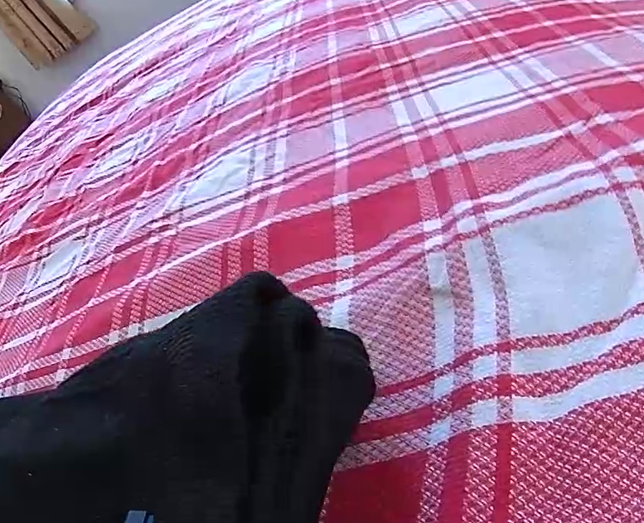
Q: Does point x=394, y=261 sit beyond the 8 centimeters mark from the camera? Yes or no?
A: yes
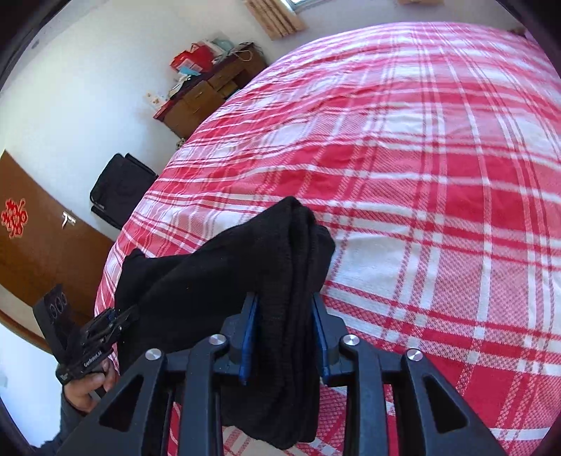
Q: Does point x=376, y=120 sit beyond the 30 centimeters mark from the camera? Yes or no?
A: no
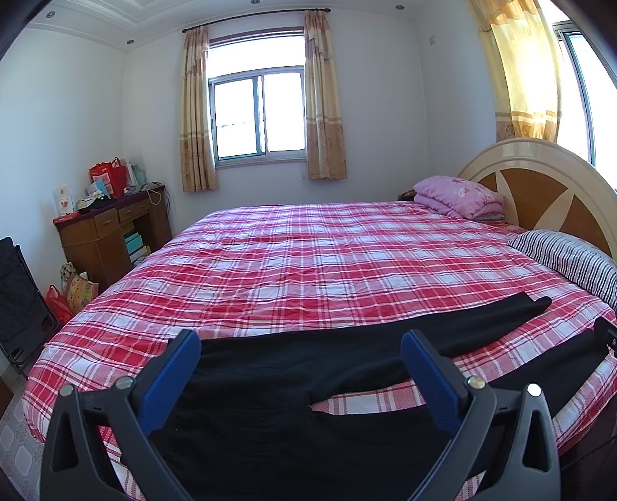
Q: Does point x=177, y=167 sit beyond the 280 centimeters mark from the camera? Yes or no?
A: no
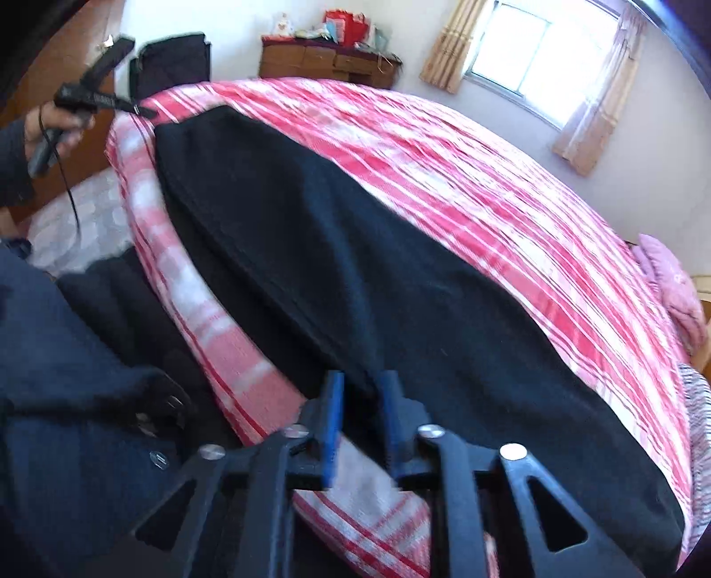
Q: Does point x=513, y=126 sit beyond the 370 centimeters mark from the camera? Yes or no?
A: no
